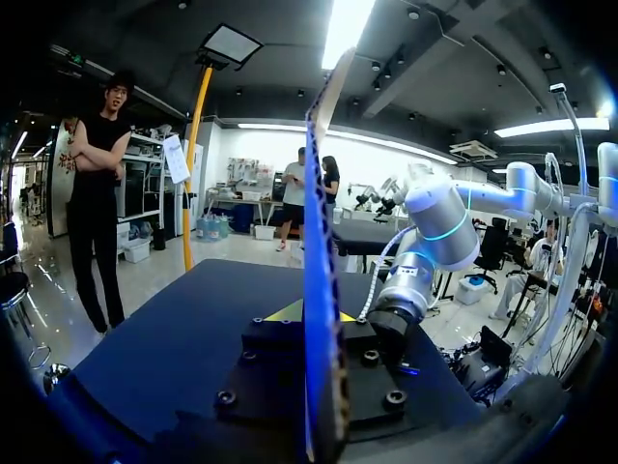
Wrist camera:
Out of the spot at (x=215, y=309) and the spot at (x=290, y=148), closest to the camera is the spot at (x=215, y=309).
Out of the spot at (x=230, y=351) and the spot at (x=222, y=257), closest to the camera is the spot at (x=230, y=351).
Out of the spot at (x=169, y=147) and the spot at (x=156, y=244), closest to the camera is the spot at (x=169, y=147).
The spot at (x=389, y=64) lies at roughly 2.32 m from the camera.
Straight-line distance, the spot at (x=222, y=257) to the spot at (x=290, y=148): 3.13 m.
